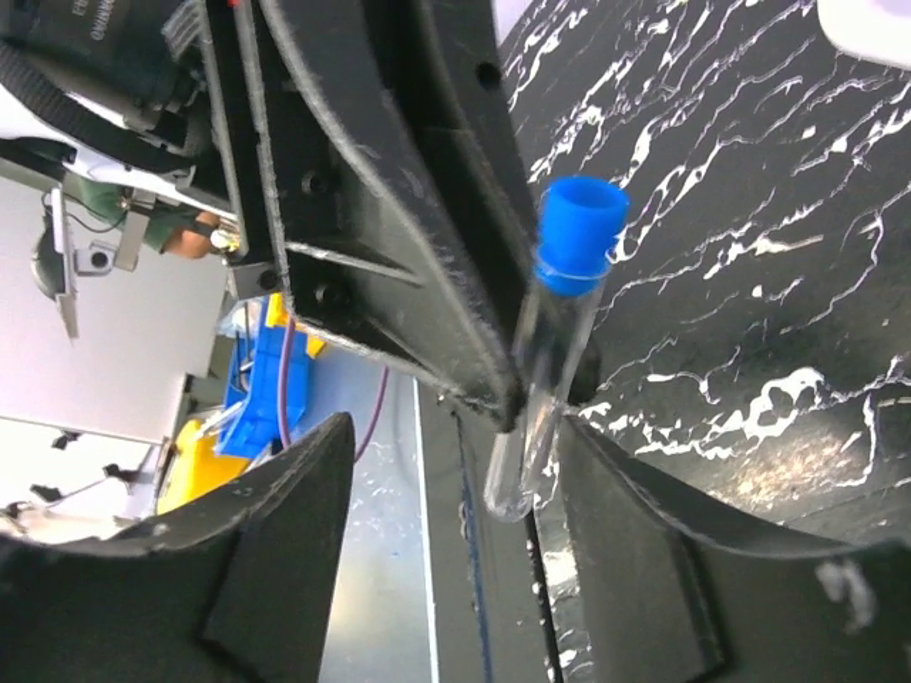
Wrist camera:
In the real world, how wide is the blue cap at (584, 214)? [inches]

0.5 in

From end to end, how long is the blue cap at (584, 214)? [inches]

0.7 in

